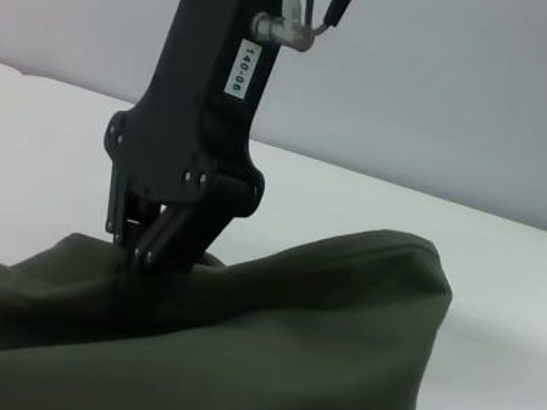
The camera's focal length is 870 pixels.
Between point (x=315, y=141) and point (x=89, y=298), which is further from where the shot was taken?
Point (x=315, y=141)
How much distance lies between point (x=43, y=190) and point (x=172, y=285), point to point? Report lengths in cm.
23.2 cm
Please verify whether the lens is less than 55 cm from point (x=130, y=12).
No
I'd like the distance from the camera to point (x=172, y=285). Report lengths in cm.
39.3 cm
How far away from the viewer does point (x=43, y=190) sit? Report lengths in cm.
59.2 cm
Which is farther away in this picture, point (x=52, y=239) or point (x=379, y=91)?
Point (x=379, y=91)
